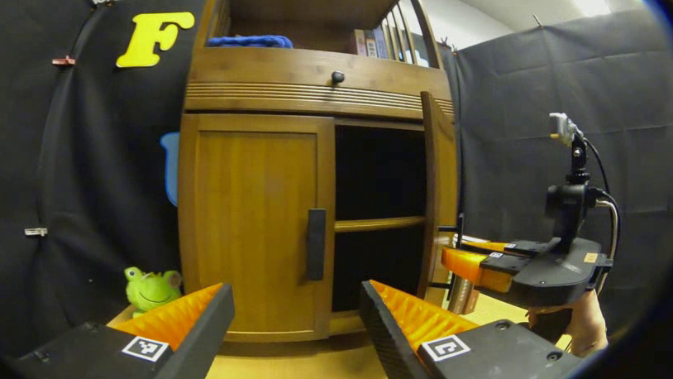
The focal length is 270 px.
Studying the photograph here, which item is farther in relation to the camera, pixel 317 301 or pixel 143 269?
pixel 143 269

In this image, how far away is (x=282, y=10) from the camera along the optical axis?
75.7 cm

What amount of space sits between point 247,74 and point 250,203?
27.4 cm

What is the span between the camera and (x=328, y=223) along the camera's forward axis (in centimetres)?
48.6

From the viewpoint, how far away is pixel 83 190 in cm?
62.3

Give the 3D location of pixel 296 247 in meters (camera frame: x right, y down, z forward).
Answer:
(-0.071, 0.121, 0.474)

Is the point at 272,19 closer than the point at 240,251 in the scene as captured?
No

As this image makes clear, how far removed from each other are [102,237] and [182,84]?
2.388ft

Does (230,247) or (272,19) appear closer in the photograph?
(230,247)

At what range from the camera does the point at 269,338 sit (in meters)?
0.472

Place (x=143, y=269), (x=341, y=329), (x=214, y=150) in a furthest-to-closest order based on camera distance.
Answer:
(x=143, y=269) → (x=341, y=329) → (x=214, y=150)

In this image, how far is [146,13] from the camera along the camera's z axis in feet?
2.218

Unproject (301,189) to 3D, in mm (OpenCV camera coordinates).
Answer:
(-62, 1, 470)

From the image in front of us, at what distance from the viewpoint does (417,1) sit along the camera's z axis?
58.8 cm

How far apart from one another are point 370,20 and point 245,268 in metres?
1.045

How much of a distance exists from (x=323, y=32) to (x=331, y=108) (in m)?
0.661

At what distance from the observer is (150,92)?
0.729m

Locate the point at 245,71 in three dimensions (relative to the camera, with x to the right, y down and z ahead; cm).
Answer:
(-16.6, -25.1, 43.0)

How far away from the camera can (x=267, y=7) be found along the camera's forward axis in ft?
2.387

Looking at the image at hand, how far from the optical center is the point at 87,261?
622 mm

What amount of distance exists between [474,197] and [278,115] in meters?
1.212

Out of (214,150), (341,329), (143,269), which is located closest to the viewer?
(214,150)

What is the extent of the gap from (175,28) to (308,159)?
94.5cm
